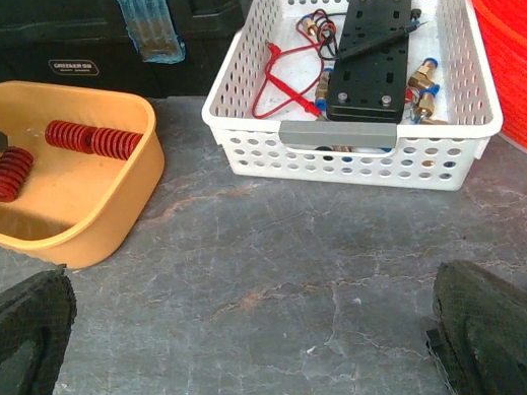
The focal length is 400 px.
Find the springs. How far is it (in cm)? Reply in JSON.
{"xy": [91, 138], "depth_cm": 40.7}
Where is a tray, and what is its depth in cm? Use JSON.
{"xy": [110, 204], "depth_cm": 29.5}
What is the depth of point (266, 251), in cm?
30.9
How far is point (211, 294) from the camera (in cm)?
29.4
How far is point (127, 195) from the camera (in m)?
0.32
